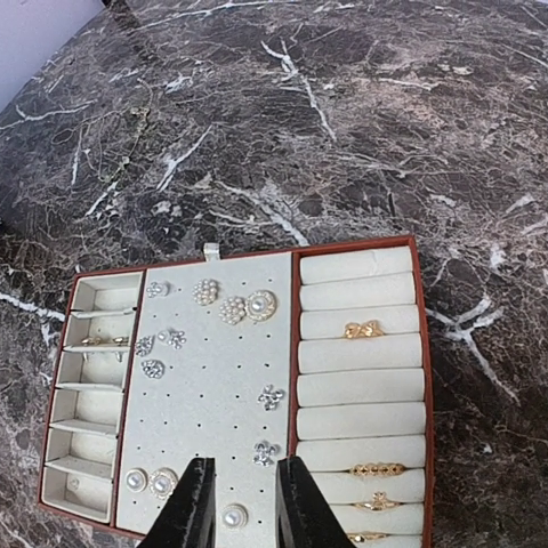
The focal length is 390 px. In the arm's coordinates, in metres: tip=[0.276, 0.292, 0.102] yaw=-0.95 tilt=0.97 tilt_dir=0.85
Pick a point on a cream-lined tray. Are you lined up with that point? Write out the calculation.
Cream-lined tray: pixel (175, 399)
Going straight down, the gripper lands at: (308, 468)
Error right in the image ≈ -0.061 m
Error up in the image ≈ 0.035 m
Image right, in the arm's axes = (cos(yaw), sin(yaw)) = (cos(-0.95), sin(-0.95)) = (0.582, -0.813)
Image up, in the arm's axes = (-sin(yaw), cos(yaw)) = (0.813, 0.582)
Move = error right × image right + error up × image up = -0.061 × (0.582, -0.813) + 0.035 × (0.813, 0.582) = (-0.007, 0.070) m
New position = tip + move = (0.276, 0.292) + (-0.007, 0.070) = (0.269, 0.362) m
Distance to move = √((-0.007)² + 0.070²) = 0.070 m
Lined up (within 0.02 m)? 0.070 ≥ 0.02, so no
